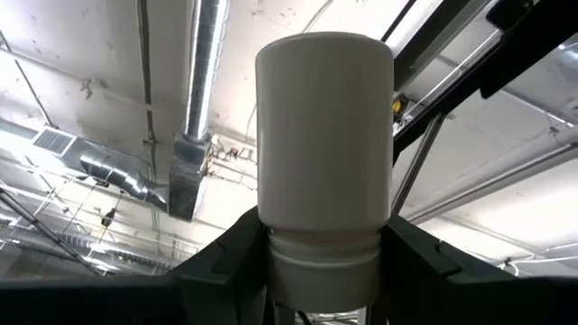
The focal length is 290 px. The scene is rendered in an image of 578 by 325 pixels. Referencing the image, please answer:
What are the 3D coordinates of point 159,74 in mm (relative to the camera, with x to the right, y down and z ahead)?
(-1221, -841, 2686)

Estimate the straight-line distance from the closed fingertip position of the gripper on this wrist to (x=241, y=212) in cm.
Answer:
401.9

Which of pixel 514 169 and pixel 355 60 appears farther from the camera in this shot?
pixel 514 169

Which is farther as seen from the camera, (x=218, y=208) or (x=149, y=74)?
(x=218, y=208)

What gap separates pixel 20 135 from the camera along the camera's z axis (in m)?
3.362

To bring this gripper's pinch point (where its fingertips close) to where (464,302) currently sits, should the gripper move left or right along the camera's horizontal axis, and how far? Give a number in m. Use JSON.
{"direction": "right", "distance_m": 0.022}

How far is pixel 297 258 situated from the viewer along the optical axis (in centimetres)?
8.0

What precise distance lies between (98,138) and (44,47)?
121.2cm

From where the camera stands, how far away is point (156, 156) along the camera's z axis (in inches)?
145.46

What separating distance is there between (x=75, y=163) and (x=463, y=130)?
421.8cm

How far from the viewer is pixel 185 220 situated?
398.1 centimetres

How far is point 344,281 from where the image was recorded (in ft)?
0.259

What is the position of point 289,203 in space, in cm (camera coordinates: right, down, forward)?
(-0.1, 1.0, 7.9)

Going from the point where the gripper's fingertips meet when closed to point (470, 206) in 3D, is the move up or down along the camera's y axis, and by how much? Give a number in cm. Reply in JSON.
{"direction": "down", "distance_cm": 42.9}

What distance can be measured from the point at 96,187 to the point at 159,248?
1.598 m

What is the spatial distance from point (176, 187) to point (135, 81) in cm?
121.4

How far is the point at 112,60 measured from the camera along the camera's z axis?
2.660 meters

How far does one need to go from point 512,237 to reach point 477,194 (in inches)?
46.55

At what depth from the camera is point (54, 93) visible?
3.123 m

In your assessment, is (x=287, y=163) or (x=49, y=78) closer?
(x=287, y=163)

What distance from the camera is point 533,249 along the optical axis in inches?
142.20

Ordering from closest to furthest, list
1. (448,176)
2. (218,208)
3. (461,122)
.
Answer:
(461,122) < (448,176) < (218,208)

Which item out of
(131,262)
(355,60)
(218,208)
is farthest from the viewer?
(131,262)

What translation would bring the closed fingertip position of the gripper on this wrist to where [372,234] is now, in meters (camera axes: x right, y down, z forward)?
(0.013, 0.000, -0.027)

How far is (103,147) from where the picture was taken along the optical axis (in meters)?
3.677

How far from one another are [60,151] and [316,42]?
4.256 m

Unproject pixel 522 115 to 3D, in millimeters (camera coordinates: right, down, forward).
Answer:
(1808, -394, 2263)
